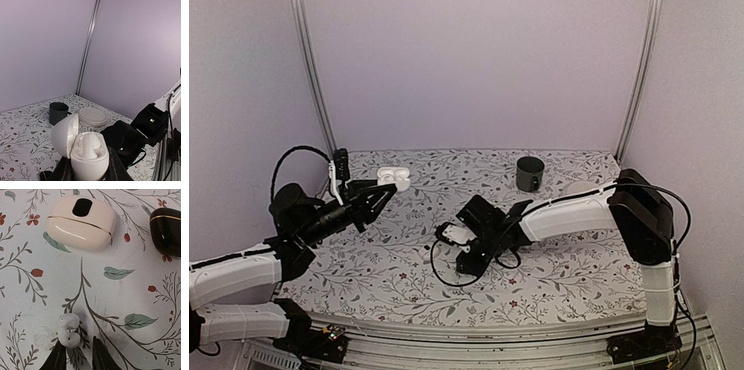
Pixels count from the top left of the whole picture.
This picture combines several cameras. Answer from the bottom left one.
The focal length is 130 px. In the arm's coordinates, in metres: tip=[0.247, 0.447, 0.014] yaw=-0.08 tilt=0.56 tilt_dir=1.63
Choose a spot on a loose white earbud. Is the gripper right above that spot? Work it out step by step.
Loose white earbud: at (69, 320)
Spot straight below the gripper: (78, 344)
Offset right in the image ≈ -0.006 m
Offset up in the image ≈ 0.022 m
Image right, in the arm's axes = (cos(yaw), sin(yaw)) = (cos(-0.08), sin(-0.08)) = (0.997, -0.080)
Image up, in the arm's axes = (-sin(yaw), cos(yaw)) = (0.080, 0.997)
Move = offset right · image right + offset up · image up = -0.006 · (0.997, -0.080) + 0.022 · (0.080, 0.997) = (-0.004, 0.022) m
Target = tip + move = (0.247, 0.447) + (-0.004, 0.022) = (0.243, 0.469) m
Distance to move = √((-0.004)² + 0.022²) = 0.022 m
Lined up (within 0.02 m)? 0.022 ≥ 0.02, so no
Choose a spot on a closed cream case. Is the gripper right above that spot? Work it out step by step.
Closed cream case: at (80, 222)
Spot straight below the gripper: (78, 344)
Offset right in the image ≈ 0.005 m
Offset up in the image ≈ 0.090 m
Image right, in the arm's axes = (cos(yaw), sin(yaw)) = (cos(-0.08), sin(-0.08)) = (0.997, -0.080)
Image up, in the arm's axes = (-sin(yaw), cos(yaw)) = (0.080, 0.997)
Move = offset right · image right + offset up · image up = 0.005 · (0.997, -0.080) + 0.090 · (0.080, 0.997) = (0.012, 0.089) m
Target = tip + move = (0.247, 0.447) + (0.012, 0.089) = (0.259, 0.536) m
Distance to move = √(0.012² + 0.089²) = 0.090 m
Lined up (within 0.02 m)? 0.090 ≥ 0.02, so no
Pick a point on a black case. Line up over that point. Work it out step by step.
Black case: at (174, 231)
Spot straight below the gripper: (78, 344)
Offset right in the image ≈ 0.081 m
Offset up in the image ≈ 0.087 m
Image right, in the arm's axes = (cos(yaw), sin(yaw)) = (cos(-0.08), sin(-0.08)) = (0.997, -0.080)
Image up, in the arm's axes = (-sin(yaw), cos(yaw)) = (0.080, 0.997)
Move = offset right · image right + offset up · image up = 0.081 · (0.997, -0.080) + 0.087 · (0.080, 0.997) = (0.088, 0.080) m
Target = tip + move = (0.247, 0.447) + (0.088, 0.080) = (0.335, 0.527) m
Distance to move = √(0.088² + 0.080²) = 0.119 m
Lined up before the move (within 0.02 m)? 0.119 ≥ 0.02, so no
